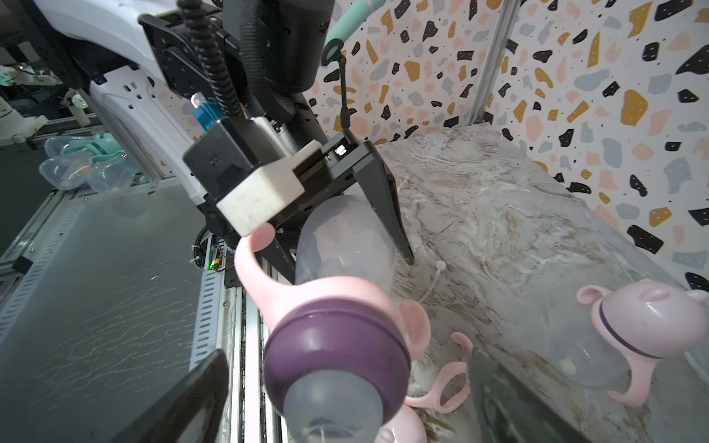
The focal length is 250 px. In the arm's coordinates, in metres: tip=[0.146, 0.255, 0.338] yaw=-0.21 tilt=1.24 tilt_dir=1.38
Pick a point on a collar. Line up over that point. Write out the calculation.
Collar: at (338, 348)
Going straight down, the gripper lands at: (351, 361)
Offset right in the picture ≈ -0.004 m
Offset up in the picture ≈ -0.001 m
Picture right, in the arm's axes = (cos(yaw), sin(yaw)) = (cos(-0.21), sin(-0.21)) = (0.978, -0.208)
Picture up, in the arm's axes = (-sin(yaw), cos(yaw)) = (0.208, 0.978)
Move = offset right · picture right + offset up · picture up = -0.004 · (0.978, -0.208) + (-0.001) · (0.208, 0.978) = (-0.004, 0.000) m
New position = tip + move = (0.146, 0.255) + (-0.004, 0.000) = (0.142, 0.255) m
Length of the move = √((-0.004)² + 0.000²) = 0.004 m
Lined up before the move (within 0.02 m)? 0.004 < 0.02, so yes
